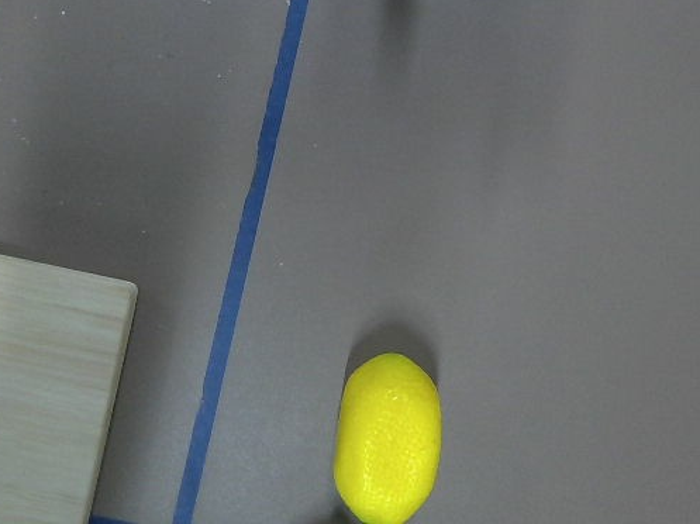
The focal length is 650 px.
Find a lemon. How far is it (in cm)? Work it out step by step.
Pixel: (389, 419)
Opposite edges: (337, 434), (439, 444)
Size in pixels = √((439 - 337)² + (444 - 434)²) = 102 px
Real size ≈ 5.1 cm
Distance from the camera = focal length × real size / size in pixels = 650 × 5.1 / 102 = 32.5 cm
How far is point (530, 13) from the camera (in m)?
0.368
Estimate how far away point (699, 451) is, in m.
0.367
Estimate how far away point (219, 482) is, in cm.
35.5
